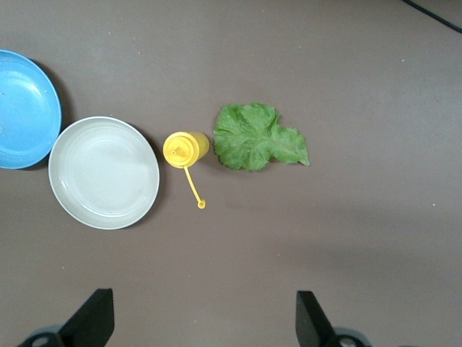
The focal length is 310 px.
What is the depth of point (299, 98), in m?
0.515
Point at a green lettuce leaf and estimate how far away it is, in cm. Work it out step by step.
Position in the image: (248, 136)
Opposite edges: (214, 138), (301, 135)
Apparent size = √((301 - 214)² + (138 - 135)²) = 87 px
Real size ≈ 14.5 cm
Depth = focal length × real size / apparent size = 310 × 14.5 / 87 = 51.7 cm
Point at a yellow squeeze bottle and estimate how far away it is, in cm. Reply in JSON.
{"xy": [183, 146], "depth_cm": 39.0}
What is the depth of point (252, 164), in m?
0.522
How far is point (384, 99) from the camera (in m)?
0.505
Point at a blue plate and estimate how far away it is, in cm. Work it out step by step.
Position in the image: (13, 101)
Opposite edges: (14, 52), (14, 168)
Apparent size = 168 - 52 = 116 px
Real size ≈ 19.7 cm
Depth = focal length × real size / apparent size = 310 × 19.7 / 116 = 52.6 cm
